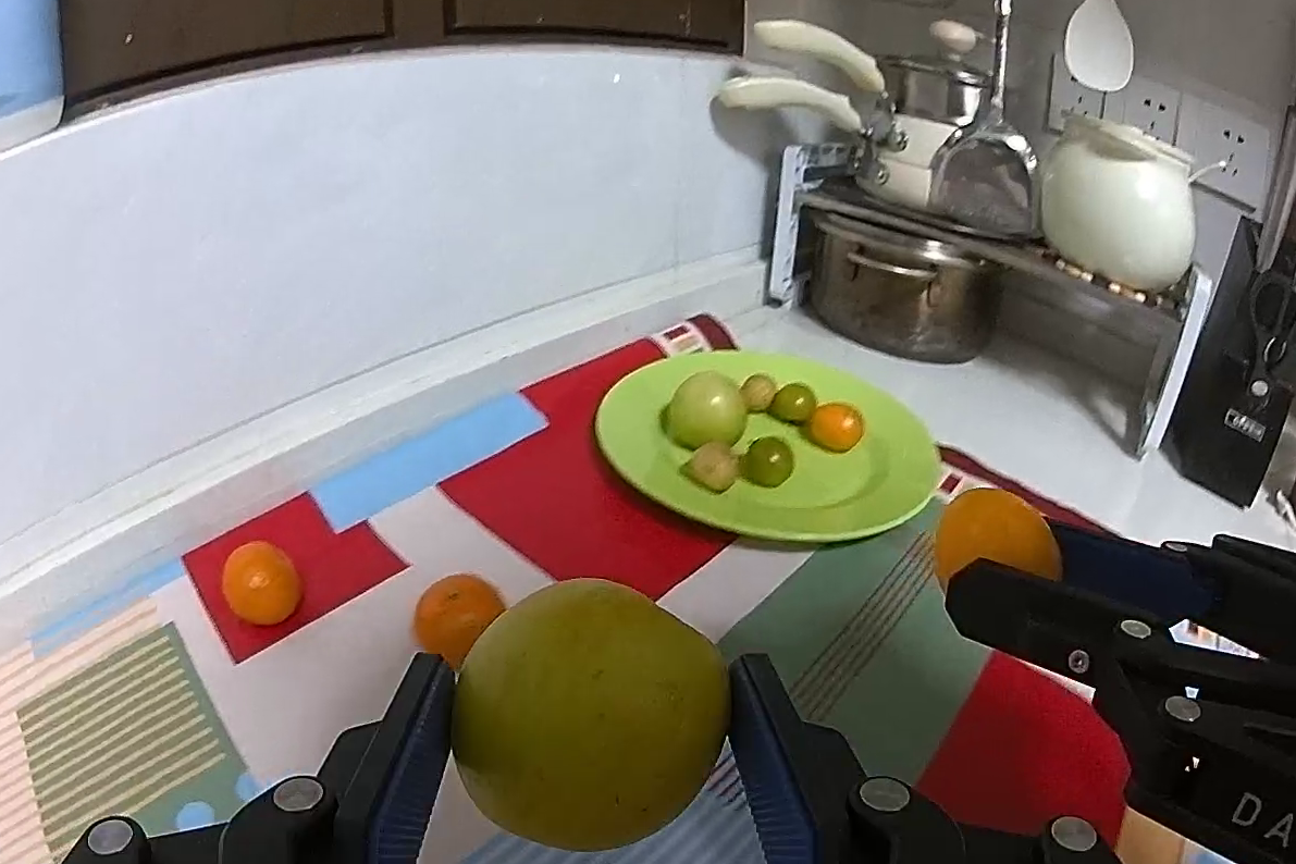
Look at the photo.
Operator: Would the big yellow-green fruit go between two walls 2 centimeters apart?
A: Yes
B: No
Robot: B
Operator: Work out how far the big yellow-green fruit is from the camera's viewpoint.
A: 10 centimeters
B: 5 centimeters
Robot: A
Operator: Judging from the image, how far is the white jar located at (1114, 192) from the big yellow-green fruit located at (594, 707)?
A: 172 centimeters
B: 96 centimeters
C: 54 centimeters
D: 30 centimeters
Robot: C
Operator: I want the one farther from the camera, the white jar located at (1114, 192) or the steel pot located at (902, 295).
A: the white jar
B: the steel pot
Robot: B
